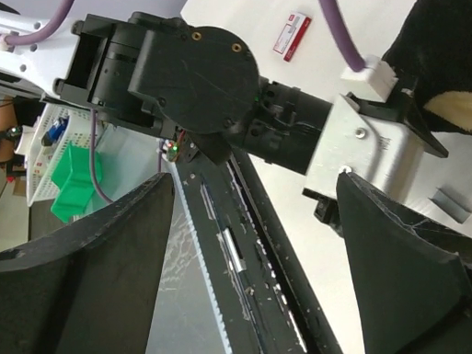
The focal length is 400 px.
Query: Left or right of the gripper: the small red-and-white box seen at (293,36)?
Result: Right
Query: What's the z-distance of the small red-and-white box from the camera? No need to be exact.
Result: 56 cm
